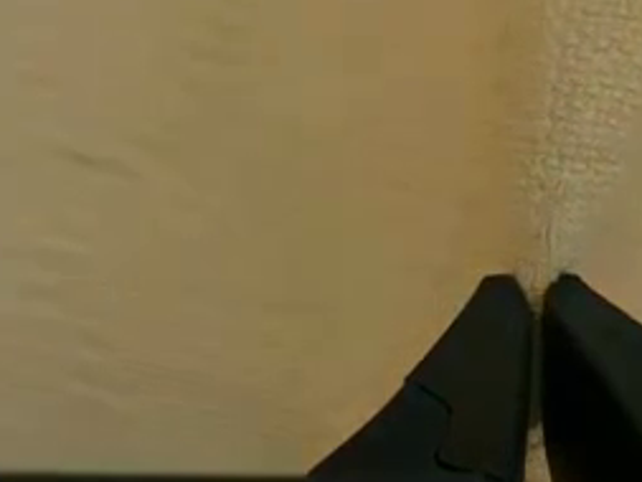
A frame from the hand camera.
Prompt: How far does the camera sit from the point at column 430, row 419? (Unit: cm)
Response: Estimated at 6.7 cm.

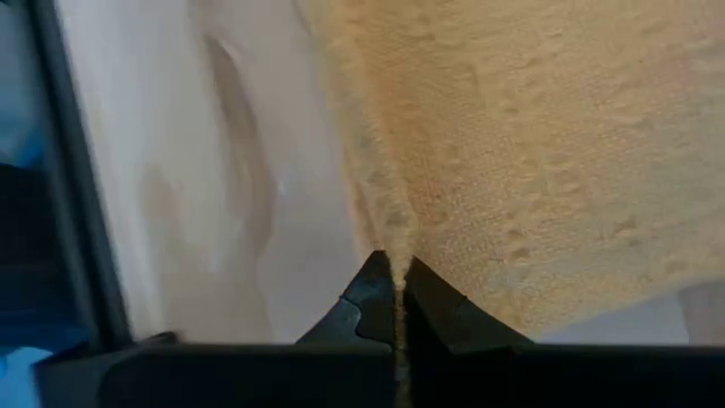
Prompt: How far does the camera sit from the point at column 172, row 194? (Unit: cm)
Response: Estimated at 13.1 cm.

